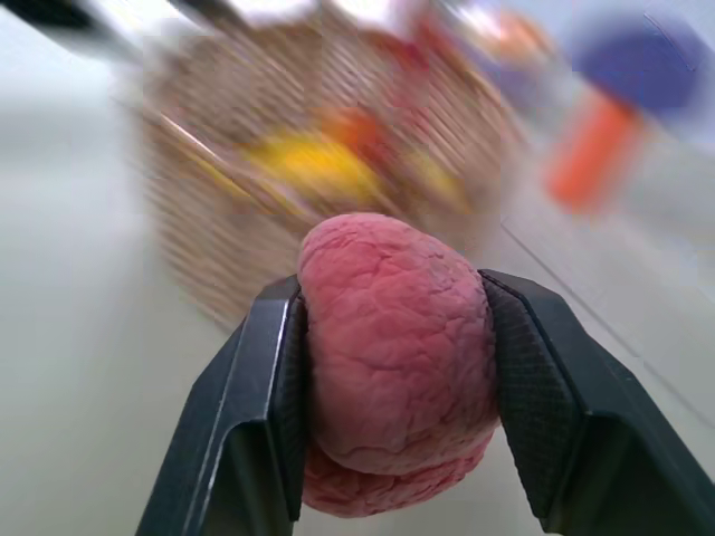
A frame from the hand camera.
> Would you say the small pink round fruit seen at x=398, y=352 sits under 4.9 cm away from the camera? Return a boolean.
false
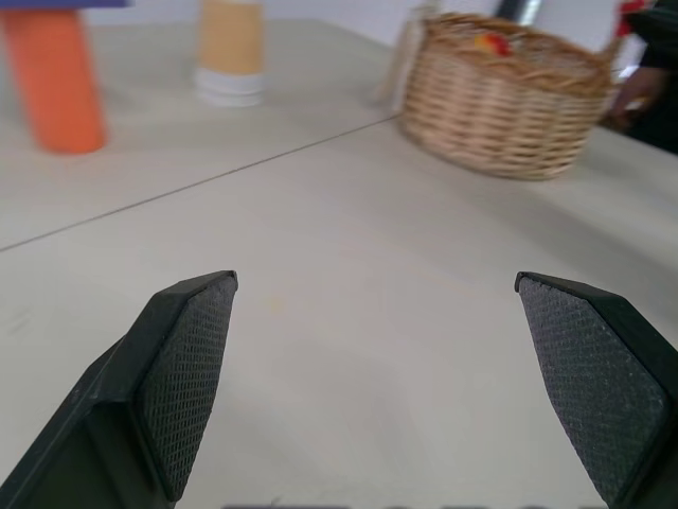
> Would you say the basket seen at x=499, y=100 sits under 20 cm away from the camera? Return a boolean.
false
